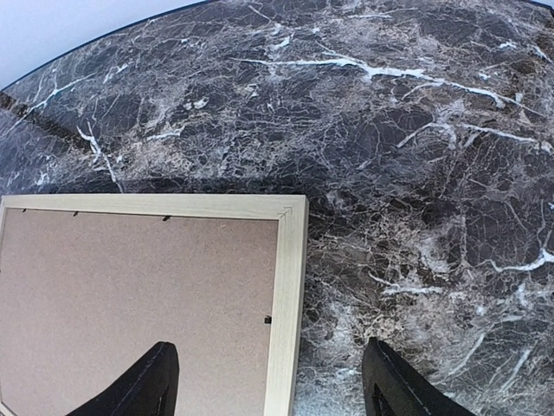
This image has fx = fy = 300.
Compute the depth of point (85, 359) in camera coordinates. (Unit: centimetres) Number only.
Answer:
23.3
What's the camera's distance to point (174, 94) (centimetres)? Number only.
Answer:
29.6
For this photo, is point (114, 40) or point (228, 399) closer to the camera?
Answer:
point (228, 399)
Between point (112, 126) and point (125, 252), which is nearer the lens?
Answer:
point (125, 252)
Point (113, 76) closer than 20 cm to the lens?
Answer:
No
